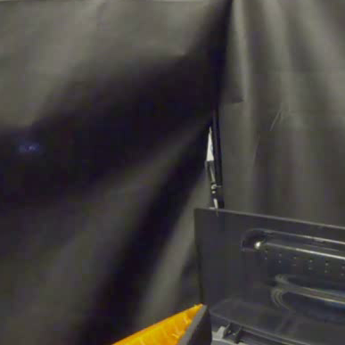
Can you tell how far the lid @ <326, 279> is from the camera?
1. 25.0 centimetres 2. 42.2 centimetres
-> 1.
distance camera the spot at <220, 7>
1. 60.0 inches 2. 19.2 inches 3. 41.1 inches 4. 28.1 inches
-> 2.
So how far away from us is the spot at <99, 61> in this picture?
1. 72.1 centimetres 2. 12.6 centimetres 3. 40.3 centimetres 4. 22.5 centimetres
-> 3.
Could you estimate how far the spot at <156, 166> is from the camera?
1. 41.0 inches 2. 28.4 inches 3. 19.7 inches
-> 3.
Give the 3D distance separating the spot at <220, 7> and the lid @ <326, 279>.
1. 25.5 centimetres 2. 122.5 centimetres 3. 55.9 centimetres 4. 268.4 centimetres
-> 3.
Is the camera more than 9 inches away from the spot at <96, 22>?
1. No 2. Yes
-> 2.
